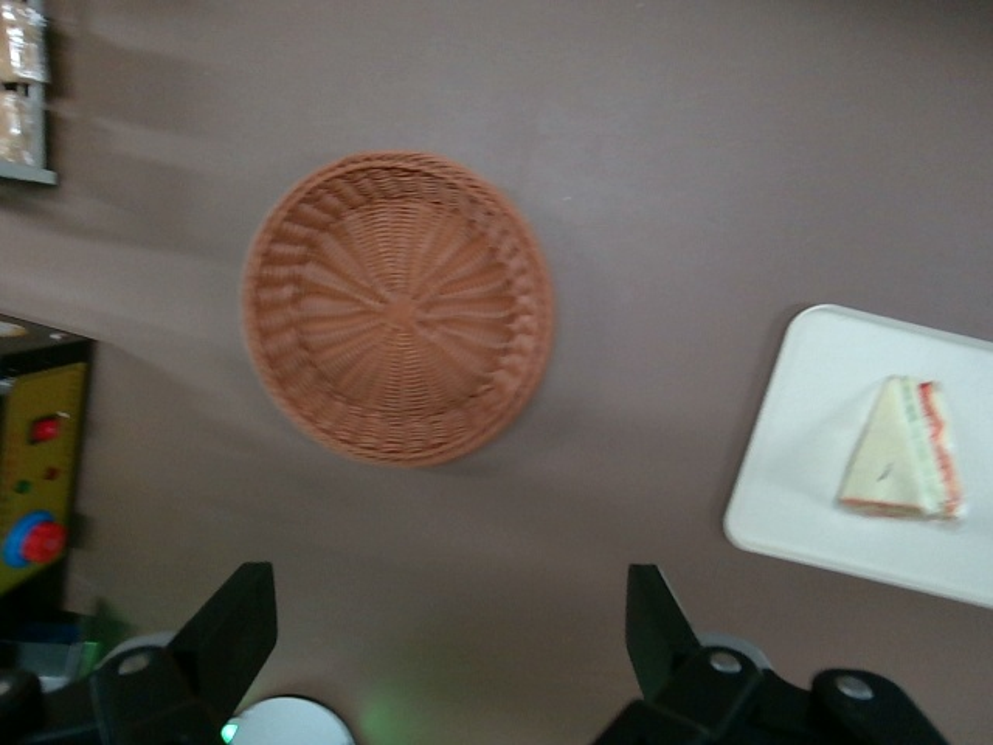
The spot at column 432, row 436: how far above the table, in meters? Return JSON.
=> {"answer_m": 0.036}
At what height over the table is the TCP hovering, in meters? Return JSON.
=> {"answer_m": 0.460}
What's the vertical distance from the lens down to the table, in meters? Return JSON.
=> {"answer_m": 0.609}
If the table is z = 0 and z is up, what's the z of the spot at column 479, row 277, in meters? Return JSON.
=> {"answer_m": 0.016}
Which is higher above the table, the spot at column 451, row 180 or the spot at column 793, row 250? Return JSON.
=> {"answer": "spot at column 451, row 180"}
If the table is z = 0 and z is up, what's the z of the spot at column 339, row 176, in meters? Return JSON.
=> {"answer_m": 0.051}
